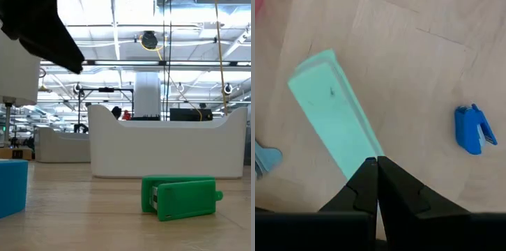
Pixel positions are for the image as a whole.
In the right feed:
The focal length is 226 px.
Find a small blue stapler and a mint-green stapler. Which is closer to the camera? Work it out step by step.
Small blue stapler: at (472, 130), depth ≈ 17.3 cm
Mint-green stapler: at (332, 111), depth ≈ 14.0 cm
Comparison: 14.0 < 17.3
Closer to the camera: mint-green stapler
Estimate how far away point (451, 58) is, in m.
0.18
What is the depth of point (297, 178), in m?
0.21
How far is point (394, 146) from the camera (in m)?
0.20
